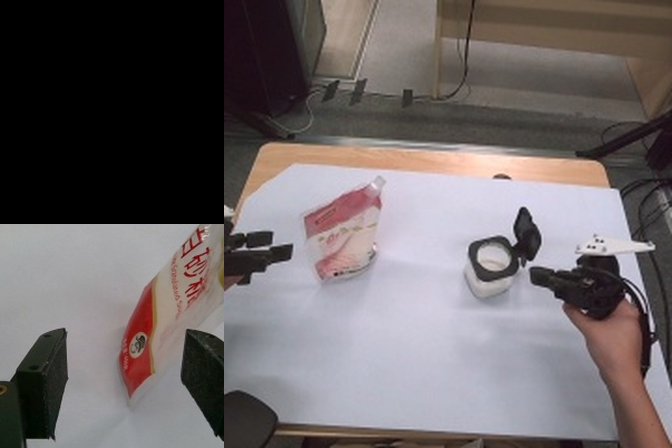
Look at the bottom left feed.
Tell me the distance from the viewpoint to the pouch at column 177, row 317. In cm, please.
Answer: 16.4 cm
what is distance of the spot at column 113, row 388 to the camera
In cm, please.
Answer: 21.4 cm
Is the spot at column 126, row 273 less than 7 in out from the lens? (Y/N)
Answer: N
